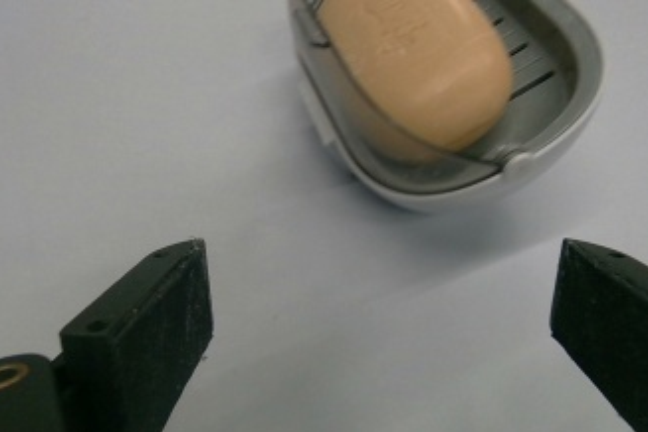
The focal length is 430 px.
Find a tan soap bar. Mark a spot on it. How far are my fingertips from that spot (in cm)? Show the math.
Where the fingertips would meet: at (376, 262), depth ≈ 11.2 cm
Tan soap bar: at (419, 48), depth ≈ 14.7 cm
Forward = object depth − fingertip depth = 14.7 − 11.2 = 3.5 cm
Right of the fingertips ≈ 1.8 cm
Down from the fingertips ≈ -7.2 cm
Straight-line distance = √(forward² + right² + down²) = √(3.5² + 1.8² + (-7.2)²) = 8.2 cm
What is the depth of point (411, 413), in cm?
12.9
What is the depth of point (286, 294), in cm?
14.8
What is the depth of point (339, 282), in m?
0.152
